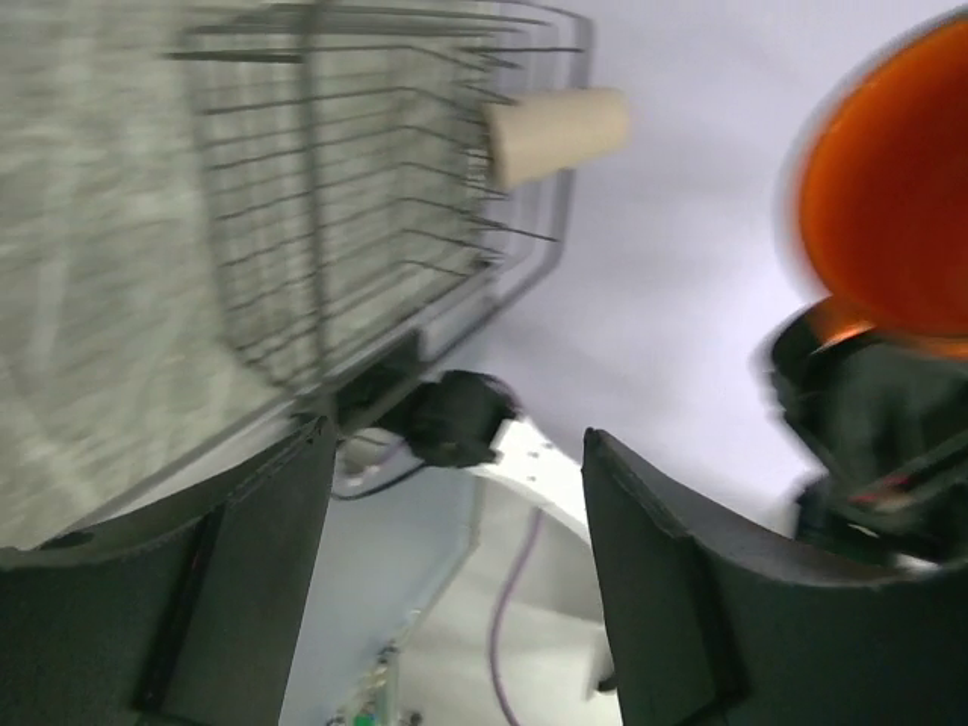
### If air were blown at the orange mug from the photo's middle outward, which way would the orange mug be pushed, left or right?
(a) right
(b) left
a

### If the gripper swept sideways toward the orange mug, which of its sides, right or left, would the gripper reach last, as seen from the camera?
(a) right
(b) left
a

